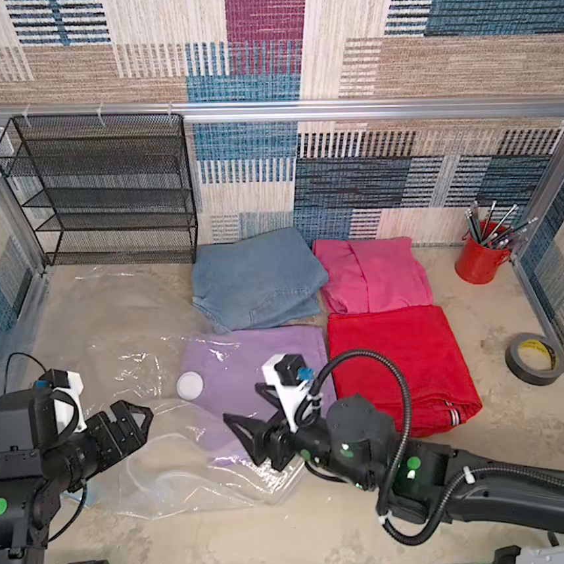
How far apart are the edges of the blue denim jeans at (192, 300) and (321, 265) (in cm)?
29.5
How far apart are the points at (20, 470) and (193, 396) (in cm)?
45.4
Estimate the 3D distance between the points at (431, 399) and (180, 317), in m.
0.526
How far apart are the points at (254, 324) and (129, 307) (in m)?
0.292
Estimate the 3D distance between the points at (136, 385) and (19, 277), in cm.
46.9
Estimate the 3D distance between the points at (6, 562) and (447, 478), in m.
0.440
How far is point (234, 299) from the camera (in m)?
1.080
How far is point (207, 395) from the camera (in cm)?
95.6
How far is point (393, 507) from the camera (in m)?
0.546
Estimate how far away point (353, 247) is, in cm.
119.6
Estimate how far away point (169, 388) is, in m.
0.973
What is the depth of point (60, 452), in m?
0.579
